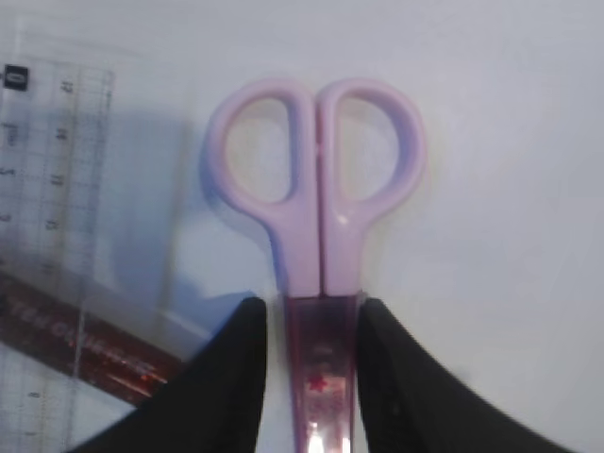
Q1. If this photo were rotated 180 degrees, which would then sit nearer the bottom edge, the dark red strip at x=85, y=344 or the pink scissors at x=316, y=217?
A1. the pink scissors

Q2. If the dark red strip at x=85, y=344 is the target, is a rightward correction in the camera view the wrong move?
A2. yes

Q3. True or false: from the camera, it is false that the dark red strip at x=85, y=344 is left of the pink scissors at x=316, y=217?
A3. false

